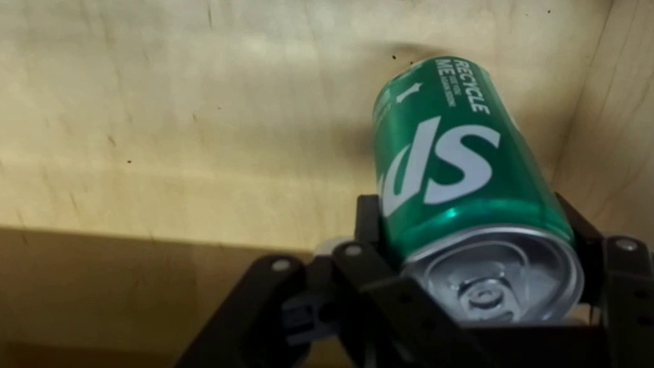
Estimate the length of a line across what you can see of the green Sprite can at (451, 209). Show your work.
Physical span ≈ 5.2 cm
Endpoints: (388, 244), (536, 164)
Apparent span = √((536 − 388)² + (244 − 164)²) = 168 px
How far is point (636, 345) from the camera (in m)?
0.078
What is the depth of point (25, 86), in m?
0.229
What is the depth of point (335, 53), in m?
0.220
